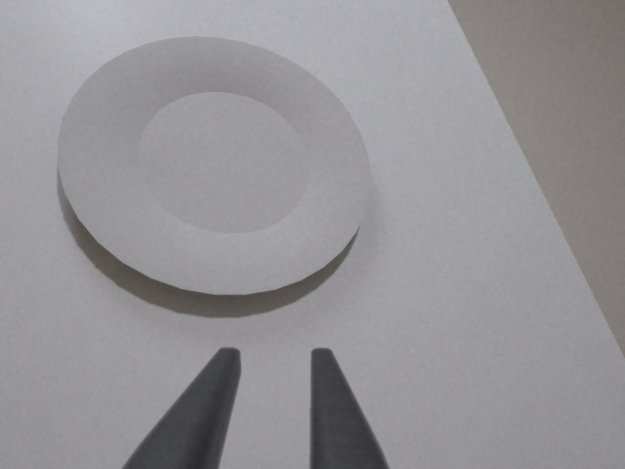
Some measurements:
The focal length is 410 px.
the plate at 214,165 z-depth: 29.5 cm
sensor-to-point 545,371 distance: 30.6 cm
sensor-to-point 500,182 distance: 37.6 cm
point 621,179 depth estimate: 185.3 cm
